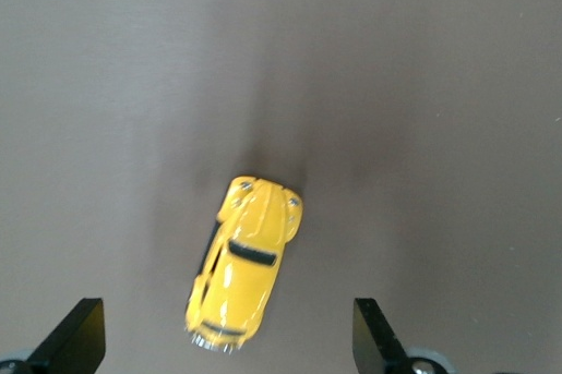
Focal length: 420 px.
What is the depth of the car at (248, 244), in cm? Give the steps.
True size ~ 10.9 cm
Endpoints: (207, 348), (273, 182)
Apparent size = sqrt((273 - 207)**2 + (348 - 182)**2) = 179 px
Depth = focal length * true size / apparent size = 420 * 10.9 / 179 = 25.6 cm
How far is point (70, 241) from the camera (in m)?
0.259
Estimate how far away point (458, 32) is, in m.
0.263
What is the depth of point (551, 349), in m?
0.298
